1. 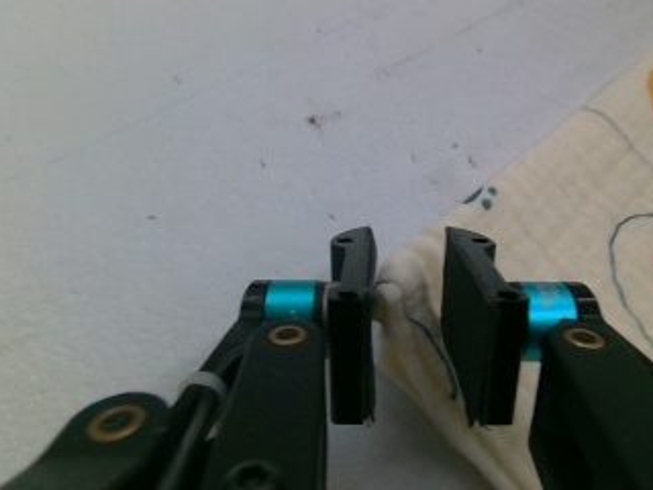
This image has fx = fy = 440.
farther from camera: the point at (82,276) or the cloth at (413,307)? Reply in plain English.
The point at (82,276) lies farther out.

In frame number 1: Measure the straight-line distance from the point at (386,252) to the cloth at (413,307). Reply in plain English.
Somewhere around 34 mm.

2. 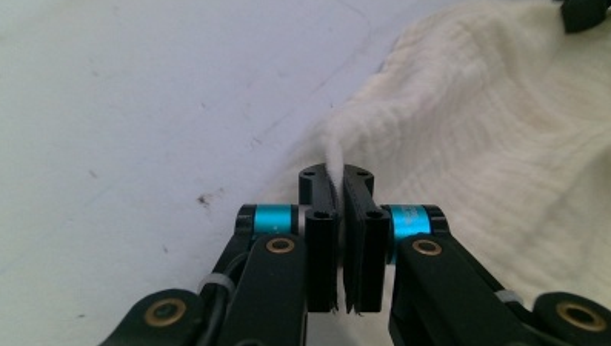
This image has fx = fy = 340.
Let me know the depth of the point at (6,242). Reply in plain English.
About 142 mm from the camera.

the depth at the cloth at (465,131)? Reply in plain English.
Maybe 167 mm.

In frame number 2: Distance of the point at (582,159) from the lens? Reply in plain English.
Around 151 mm.

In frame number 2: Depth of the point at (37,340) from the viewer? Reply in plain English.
Looks like 124 mm.

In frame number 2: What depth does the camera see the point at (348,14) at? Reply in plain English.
About 228 mm from the camera.

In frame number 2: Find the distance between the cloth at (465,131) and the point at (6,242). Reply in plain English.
Estimated: 218 mm.

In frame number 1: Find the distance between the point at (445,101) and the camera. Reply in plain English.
Its depth is about 172 mm.

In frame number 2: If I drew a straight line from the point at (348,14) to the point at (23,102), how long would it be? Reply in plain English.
About 203 mm apart.

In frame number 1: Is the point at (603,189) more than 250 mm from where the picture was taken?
no

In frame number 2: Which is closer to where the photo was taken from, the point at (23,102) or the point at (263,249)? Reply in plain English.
The point at (263,249), it seems.

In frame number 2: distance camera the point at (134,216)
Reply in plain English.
About 150 mm.

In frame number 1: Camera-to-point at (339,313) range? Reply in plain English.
Maybe 74 mm.

